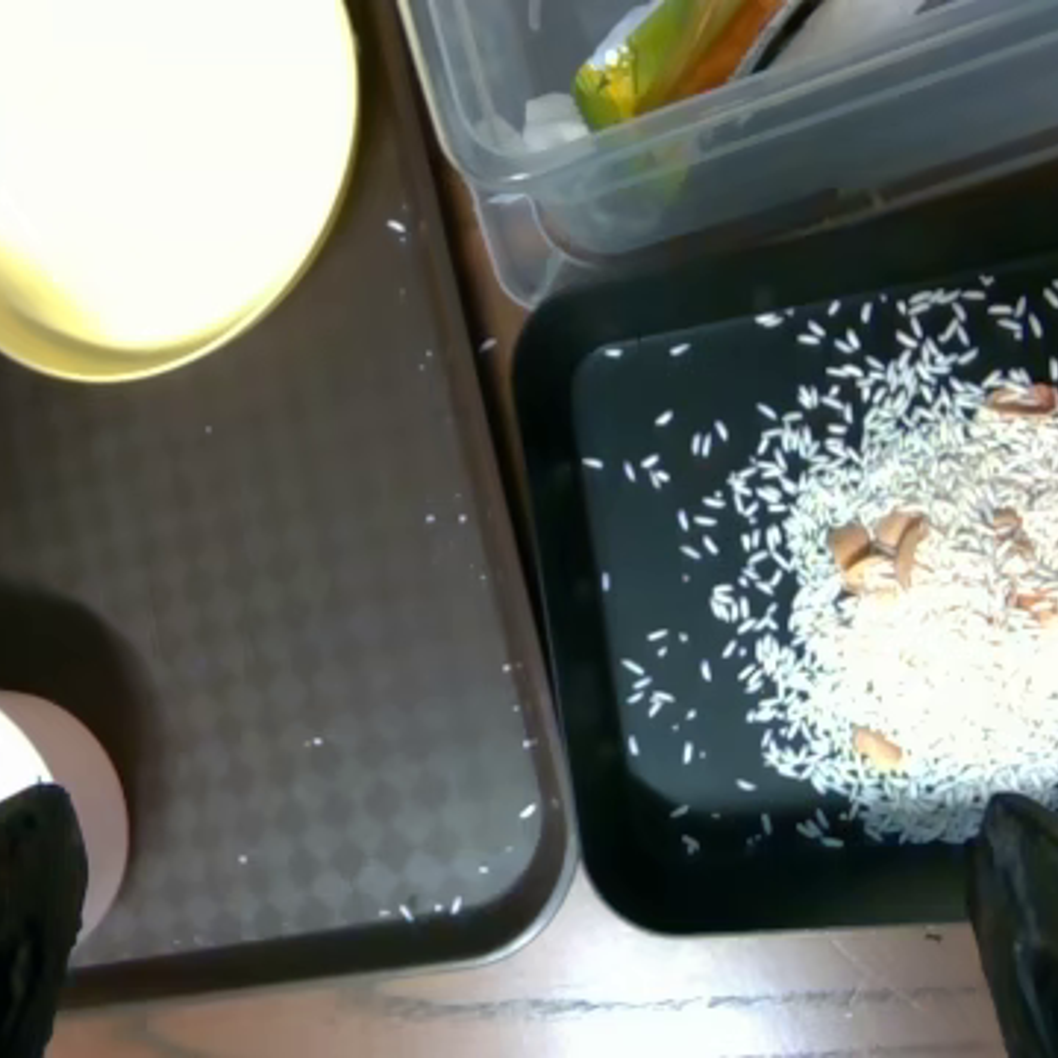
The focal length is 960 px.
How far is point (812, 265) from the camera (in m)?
0.29
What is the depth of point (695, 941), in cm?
30.1
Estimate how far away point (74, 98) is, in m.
0.36
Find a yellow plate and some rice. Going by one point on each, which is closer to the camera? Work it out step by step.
Yellow plate: pixel (136, 177), depth: about 35.7 cm
Rice: pixel (909, 677), depth: about 28.3 cm
Compare the depths: 28.3 < 35.7
Closer: rice
